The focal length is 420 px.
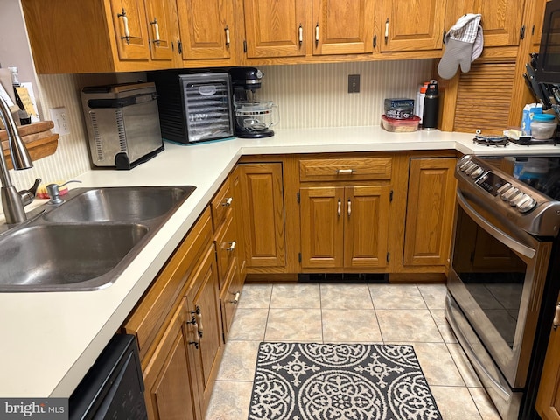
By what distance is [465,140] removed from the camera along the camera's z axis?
226 centimetres

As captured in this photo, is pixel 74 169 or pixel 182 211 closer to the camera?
pixel 182 211

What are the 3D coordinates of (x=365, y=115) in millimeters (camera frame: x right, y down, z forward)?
(577, -642, 2838)

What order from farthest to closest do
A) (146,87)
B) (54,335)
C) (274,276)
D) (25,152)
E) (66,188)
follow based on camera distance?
1. (274,276)
2. (146,87)
3. (66,188)
4. (25,152)
5. (54,335)

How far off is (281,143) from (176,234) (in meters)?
1.28

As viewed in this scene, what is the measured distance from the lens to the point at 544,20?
1898 millimetres

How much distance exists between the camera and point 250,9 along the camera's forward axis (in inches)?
92.2

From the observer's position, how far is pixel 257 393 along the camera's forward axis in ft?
5.88

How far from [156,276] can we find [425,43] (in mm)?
2018

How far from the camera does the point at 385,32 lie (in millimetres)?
2332

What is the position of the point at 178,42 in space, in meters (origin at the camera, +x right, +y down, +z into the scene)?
(-0.56, -0.92, 2.31)

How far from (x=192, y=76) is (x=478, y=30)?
1534 mm

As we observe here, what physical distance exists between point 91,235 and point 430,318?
179 centimetres

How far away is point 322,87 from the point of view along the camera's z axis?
2789mm

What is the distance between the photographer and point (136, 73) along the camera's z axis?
99.1 inches

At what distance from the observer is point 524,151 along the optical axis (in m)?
2.01

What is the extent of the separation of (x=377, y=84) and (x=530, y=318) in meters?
1.81

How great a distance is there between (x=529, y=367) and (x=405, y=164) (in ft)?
3.88

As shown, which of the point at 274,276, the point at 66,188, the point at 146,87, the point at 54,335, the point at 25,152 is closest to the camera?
the point at 54,335

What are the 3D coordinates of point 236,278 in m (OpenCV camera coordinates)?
(-0.23, 0.37, 2.27)

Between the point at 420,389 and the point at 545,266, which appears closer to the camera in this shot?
the point at 545,266

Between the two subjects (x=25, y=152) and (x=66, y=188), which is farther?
(x=66, y=188)

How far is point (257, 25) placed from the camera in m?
2.37
